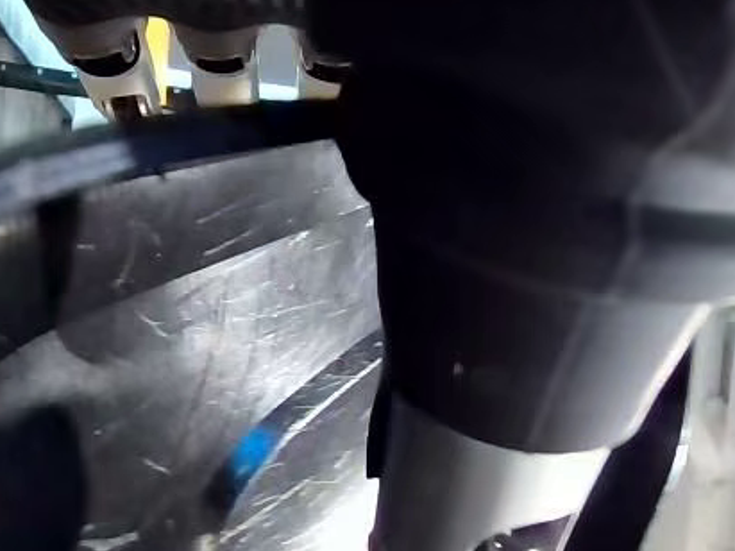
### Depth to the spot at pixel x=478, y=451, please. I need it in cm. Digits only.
7.7

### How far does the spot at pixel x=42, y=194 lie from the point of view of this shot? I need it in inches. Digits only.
3.0

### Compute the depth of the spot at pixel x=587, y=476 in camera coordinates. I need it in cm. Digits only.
8.4

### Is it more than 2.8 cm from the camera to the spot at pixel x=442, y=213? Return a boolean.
true

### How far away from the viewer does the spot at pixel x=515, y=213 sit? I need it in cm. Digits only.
5.9

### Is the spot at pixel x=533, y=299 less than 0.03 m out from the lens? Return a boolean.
false

